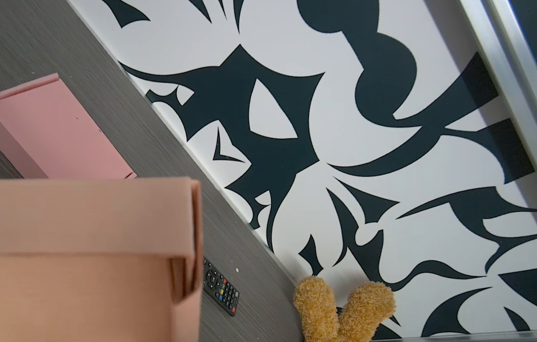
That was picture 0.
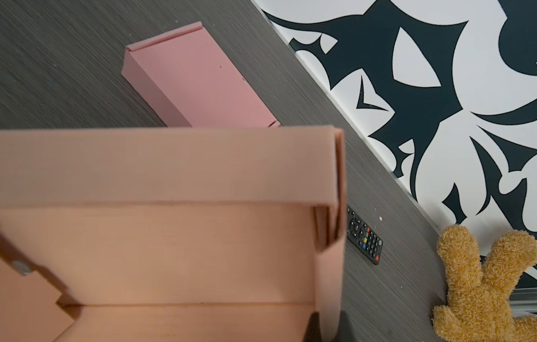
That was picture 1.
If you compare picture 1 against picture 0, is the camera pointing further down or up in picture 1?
down
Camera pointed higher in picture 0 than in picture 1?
yes
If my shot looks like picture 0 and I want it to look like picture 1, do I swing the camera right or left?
left
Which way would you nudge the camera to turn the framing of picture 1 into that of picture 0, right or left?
right
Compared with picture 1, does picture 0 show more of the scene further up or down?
up
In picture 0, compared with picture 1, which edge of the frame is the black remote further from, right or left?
right
